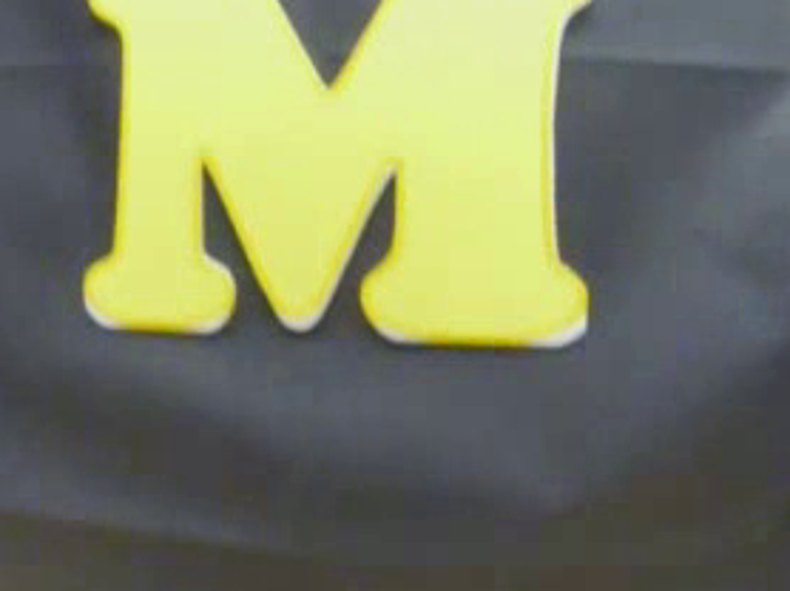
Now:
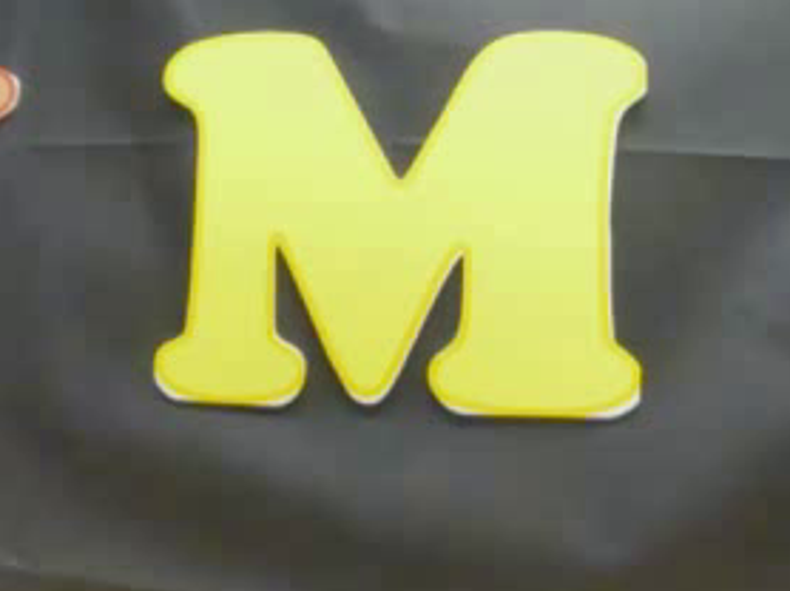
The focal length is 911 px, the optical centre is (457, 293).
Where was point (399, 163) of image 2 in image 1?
[328, 72]
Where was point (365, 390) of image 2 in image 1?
[296, 314]
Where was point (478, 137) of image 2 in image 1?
[411, 43]
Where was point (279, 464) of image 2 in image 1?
[213, 395]
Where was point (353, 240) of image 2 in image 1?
[281, 153]
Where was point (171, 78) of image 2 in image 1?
out of view
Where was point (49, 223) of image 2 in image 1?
out of view
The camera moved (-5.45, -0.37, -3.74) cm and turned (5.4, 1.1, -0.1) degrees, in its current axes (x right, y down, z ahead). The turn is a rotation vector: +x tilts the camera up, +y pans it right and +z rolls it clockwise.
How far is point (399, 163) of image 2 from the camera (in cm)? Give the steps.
Same point in image 1: (328, 72)
Lens distortion: too large to triangulate
Estimated depth ≈ 62.2 cm
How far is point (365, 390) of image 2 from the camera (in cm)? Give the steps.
Same point in image 1: (296, 314)
Lens distortion: too large to triangulate
Estimated depth ≈ 61.5 cm
